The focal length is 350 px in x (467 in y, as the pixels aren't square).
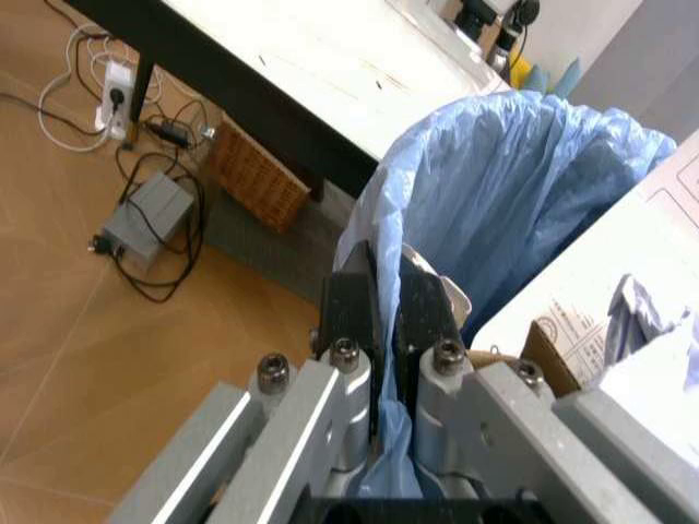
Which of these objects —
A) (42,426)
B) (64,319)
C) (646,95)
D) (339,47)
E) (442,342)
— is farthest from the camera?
(646,95)

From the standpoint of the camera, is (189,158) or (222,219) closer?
(222,219)

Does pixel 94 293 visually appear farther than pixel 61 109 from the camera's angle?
No

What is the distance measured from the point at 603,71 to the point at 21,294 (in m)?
2.264

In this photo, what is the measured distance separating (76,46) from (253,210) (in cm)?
79.1

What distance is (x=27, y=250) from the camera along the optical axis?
82.6 centimetres

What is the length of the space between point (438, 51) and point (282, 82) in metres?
0.506

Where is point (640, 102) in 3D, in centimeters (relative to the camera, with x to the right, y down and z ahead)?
(121.8, -49.4, 144.9)

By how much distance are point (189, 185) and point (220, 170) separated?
201 millimetres

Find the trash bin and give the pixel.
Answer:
(513, 186)

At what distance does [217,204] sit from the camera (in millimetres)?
1064

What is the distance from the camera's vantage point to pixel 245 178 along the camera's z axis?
3.449ft

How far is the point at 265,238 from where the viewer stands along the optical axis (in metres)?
1.114

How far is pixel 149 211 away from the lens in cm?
99.5

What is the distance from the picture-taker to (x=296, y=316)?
1.175 m

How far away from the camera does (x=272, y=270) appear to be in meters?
1.161

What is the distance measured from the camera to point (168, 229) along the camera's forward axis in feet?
3.282

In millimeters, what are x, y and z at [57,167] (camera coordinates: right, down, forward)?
(-801, -194, 965)
